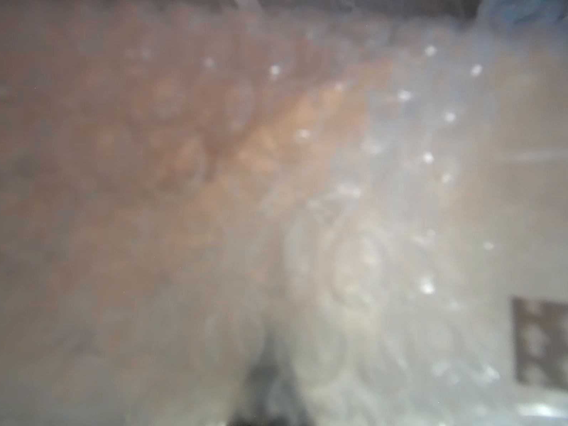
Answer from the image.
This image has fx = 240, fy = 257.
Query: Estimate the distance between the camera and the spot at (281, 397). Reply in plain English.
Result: About 3 inches.
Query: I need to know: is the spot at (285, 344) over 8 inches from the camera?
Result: no
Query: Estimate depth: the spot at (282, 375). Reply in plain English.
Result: It's roughly 3 inches from the lens.
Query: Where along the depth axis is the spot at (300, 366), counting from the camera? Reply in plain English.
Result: Looks like 3 inches.
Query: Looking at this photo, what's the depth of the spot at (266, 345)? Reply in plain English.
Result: Close to 3 inches.
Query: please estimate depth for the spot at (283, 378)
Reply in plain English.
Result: 3 inches.
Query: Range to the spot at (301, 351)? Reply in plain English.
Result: Maybe 3 inches.
